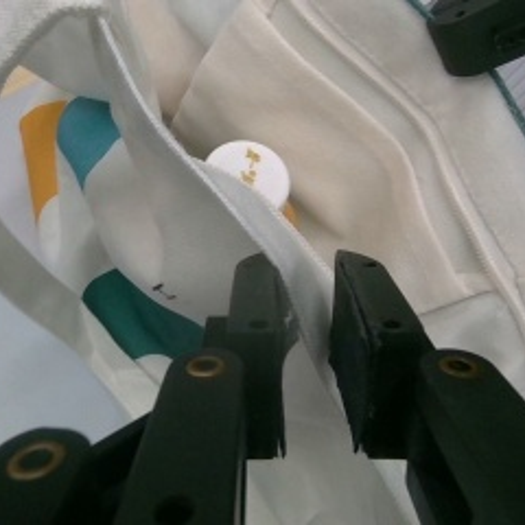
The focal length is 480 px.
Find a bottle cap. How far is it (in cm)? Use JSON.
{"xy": [257, 171], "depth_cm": 15.5}
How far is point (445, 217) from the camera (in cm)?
17.5
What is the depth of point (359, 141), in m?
0.180
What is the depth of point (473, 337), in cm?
16.8
